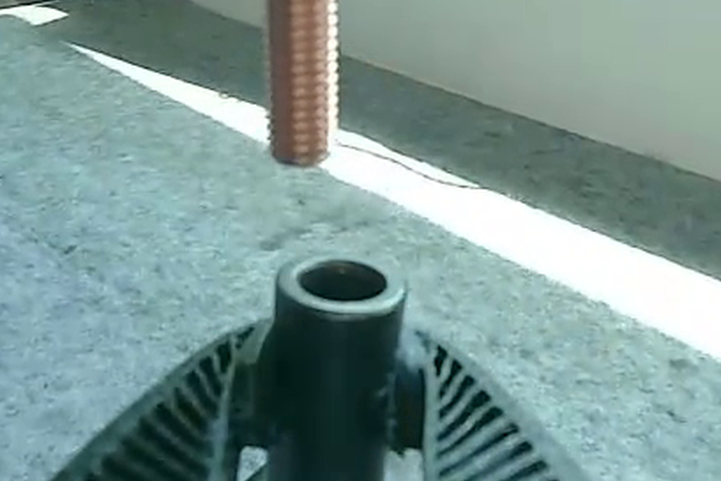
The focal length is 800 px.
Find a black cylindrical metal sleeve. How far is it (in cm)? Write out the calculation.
Position in the image: (329, 352)
Edge pixels: (262, 381), (392, 397)
Span in the image = √((392 − 262)² + (397 − 381)²) = 131 px
Physical span ≈ 1.9 cm
Depth = focal length × physical span / span in the image = 800 × 1.9 / 131 = 11.6 cm
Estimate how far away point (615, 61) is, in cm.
48.8
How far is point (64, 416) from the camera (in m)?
0.29
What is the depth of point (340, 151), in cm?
47.6
